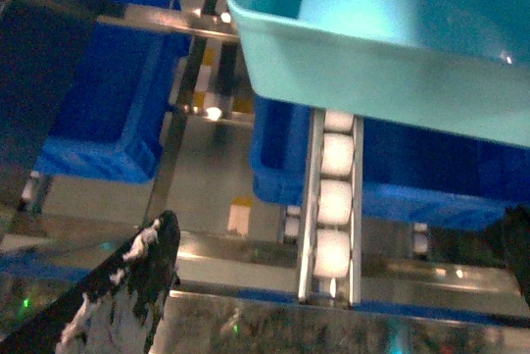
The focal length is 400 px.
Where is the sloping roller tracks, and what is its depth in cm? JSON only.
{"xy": [333, 220], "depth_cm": 27.0}
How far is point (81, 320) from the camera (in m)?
0.064
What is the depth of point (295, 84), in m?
0.255
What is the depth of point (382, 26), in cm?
33.5
